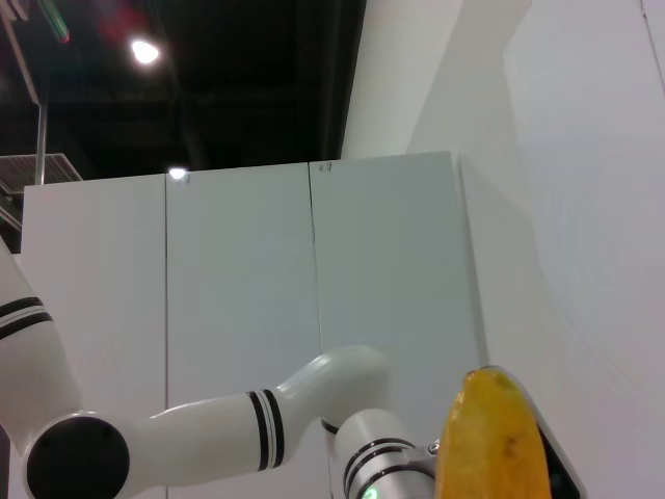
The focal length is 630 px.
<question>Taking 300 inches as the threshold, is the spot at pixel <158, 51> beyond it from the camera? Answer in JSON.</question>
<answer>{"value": false}</answer>
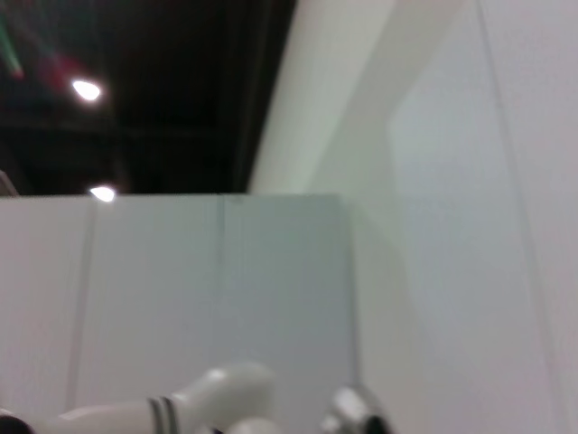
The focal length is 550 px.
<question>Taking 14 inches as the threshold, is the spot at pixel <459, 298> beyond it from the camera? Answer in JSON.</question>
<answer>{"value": true}</answer>
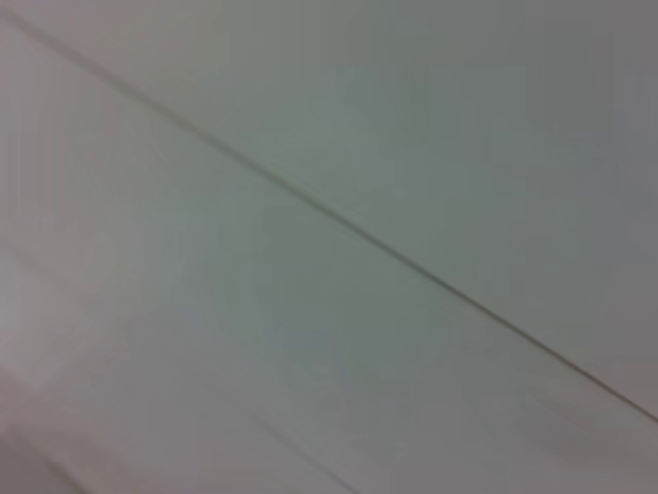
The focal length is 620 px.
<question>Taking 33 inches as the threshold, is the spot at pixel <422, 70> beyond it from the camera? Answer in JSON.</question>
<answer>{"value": false}</answer>
